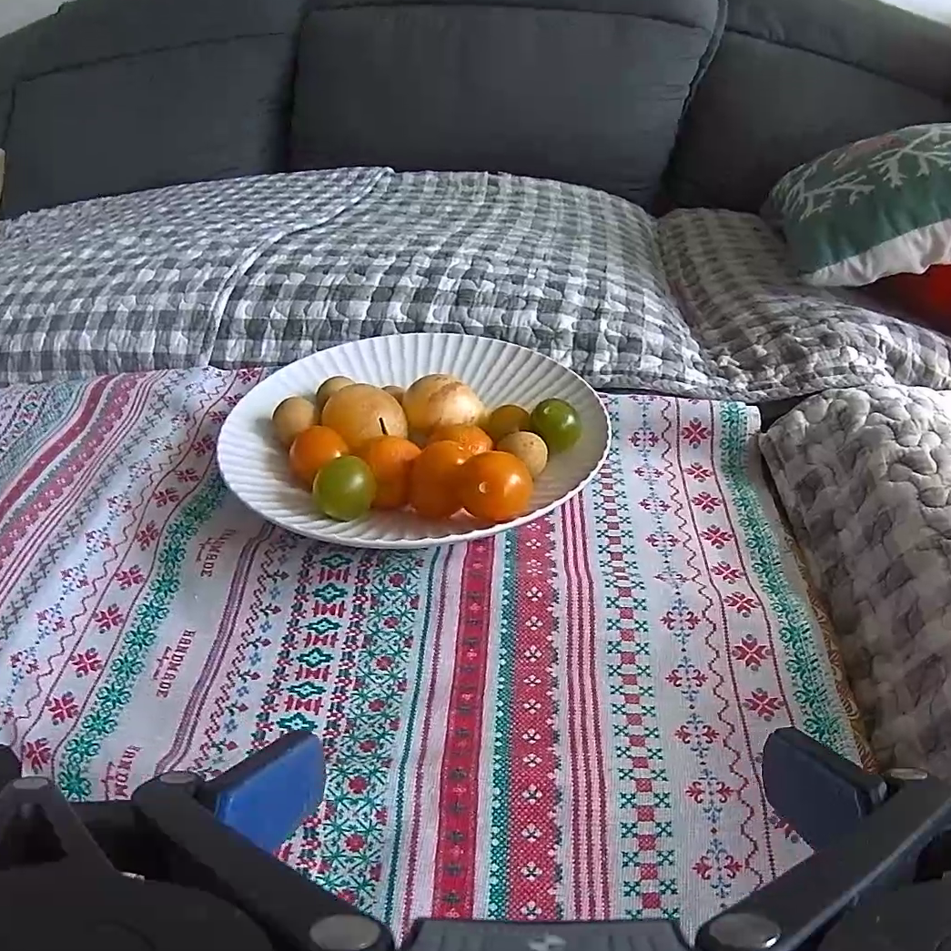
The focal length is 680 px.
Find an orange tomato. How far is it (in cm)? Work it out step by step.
Pixel: (495, 482)
Edge pixels: (458, 486), (531, 486)
Size in pixels = 531 - 458 = 73 px
Real size: about 3.1 cm
Distance = focal length * real size / size in pixels = 680 * 3.1 / 73 = 28.9 cm
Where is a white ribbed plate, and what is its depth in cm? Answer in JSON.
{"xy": [505, 371], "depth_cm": 40.9}
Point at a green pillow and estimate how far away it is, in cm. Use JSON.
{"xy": [910, 199], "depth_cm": 40.7}
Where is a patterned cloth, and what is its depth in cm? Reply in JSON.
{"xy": [546, 713], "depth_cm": 26.7}
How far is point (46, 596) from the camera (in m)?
0.278
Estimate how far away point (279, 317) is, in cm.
44.6
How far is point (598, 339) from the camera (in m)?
0.432
